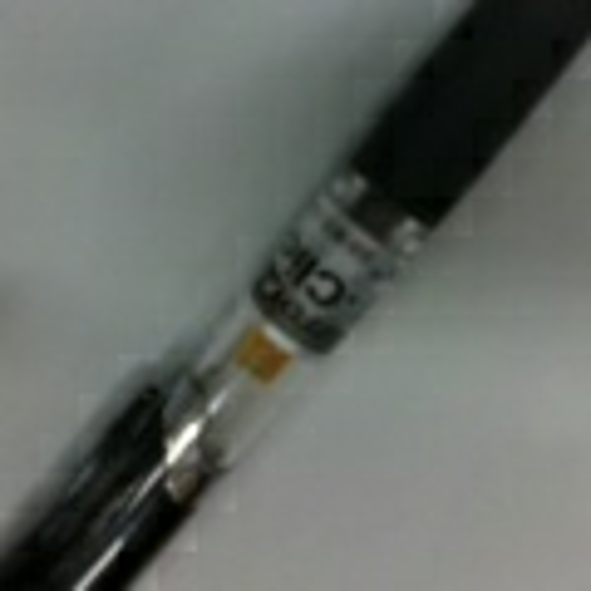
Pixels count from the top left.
Q1. For point (519,41) and point (563,421), which is farther from the camera?
a) point (519,41) b) point (563,421)
A1. b)

Q2. Looking at this photo, what's the depth of point (529,401)?
a) 93.3 centimetres b) 20.4 centimetres c) 9.6 centimetres d) 43.7 centimetres
A2. c)

Q3. Estimate the distance that separates point (519,41) and point (430,238).
a) 2.5 centimetres b) 5.3 centimetres c) 1.2 centimetres
A3. a)

Q4. Point (199,209) — depth?
a) 4.7 centimetres b) 30.6 centimetres c) 8.7 centimetres d) 16.3 centimetres
A4. c)

Q5. How much distance separates the camera from point (465,224)?
a) 8.8 centimetres b) 2.3 centimetres c) 4.5 centimetres
A5. a)

Q6. Tell me how far it is between point (529,401) and point (199,209).
a) 4.8 centimetres b) 1.1 centimetres c) 2.3 centimetres d) 10.0 centimetres
A6. a)

